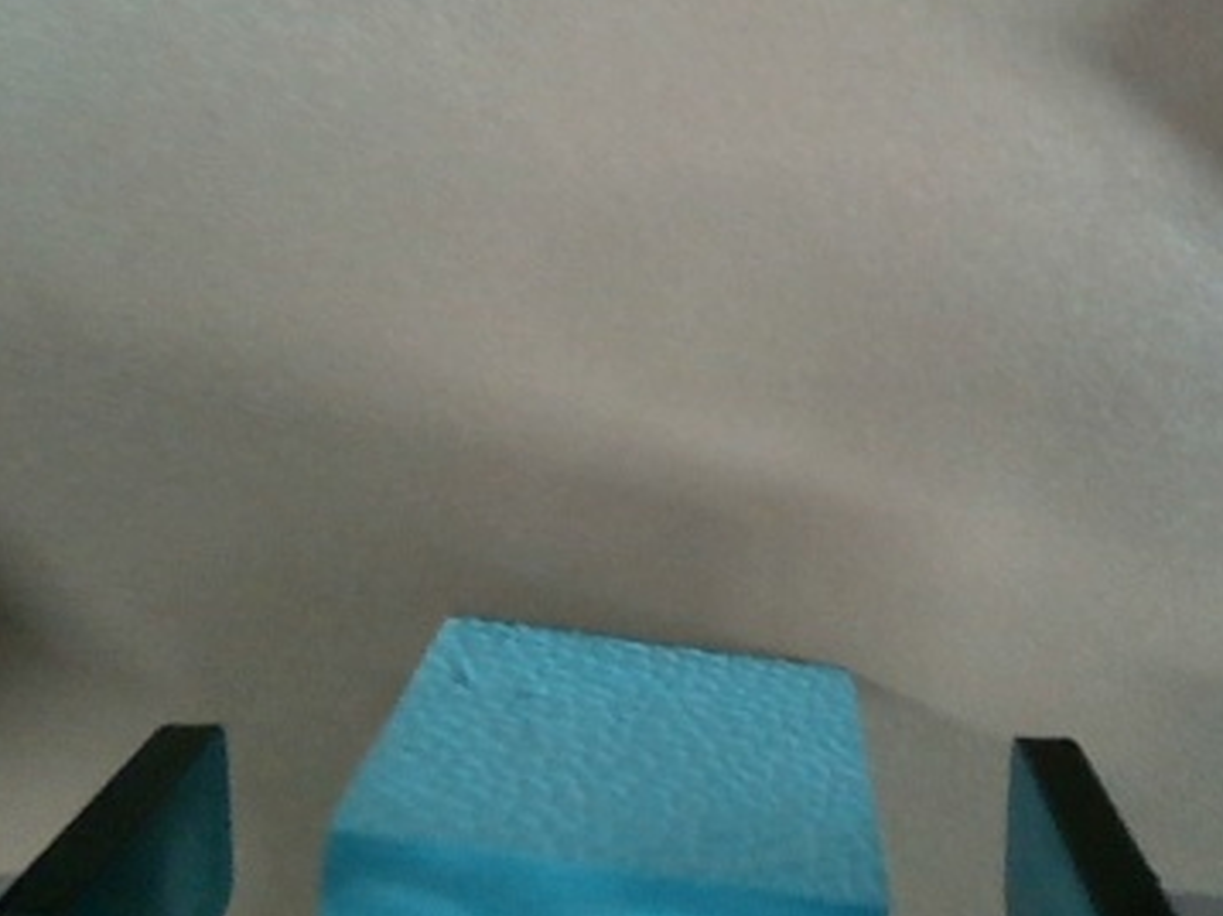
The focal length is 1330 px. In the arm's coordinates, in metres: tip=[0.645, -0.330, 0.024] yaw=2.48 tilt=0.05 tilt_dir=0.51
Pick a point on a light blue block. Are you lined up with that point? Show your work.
Light blue block: at (606, 883)
Going straight down, the gripper lands at: (621, 802)
Gap right in the picture ≈ 0.001 m
Gap up in the picture ≈ 0.006 m, ignoring height (the point only appears below the landing spot because of the viewpoint)
Picture right, in the arm's axes = (cos(yaw), sin(yaw)) = (cos(2.48), sin(2.48)) = (-0.789, 0.614)
Picture up, in the arm's axes = (-sin(yaw), cos(yaw)) = (-0.614, -0.789)
Move = gap right × picture right + gap up × picture up = 0.001 × (-0.789, 0.614) + 0.006 × (-0.614, -0.789) = (-0.004, -0.004) m
New position = tip + move = (0.645, -0.330) + (-0.004, -0.004) = (0.641, -0.334) m
Distance to move = √((-0.004)² + (-0.004)²) = 0.006 m
Lined up (within 0.02 m)? 0.006 < 0.02, so yes
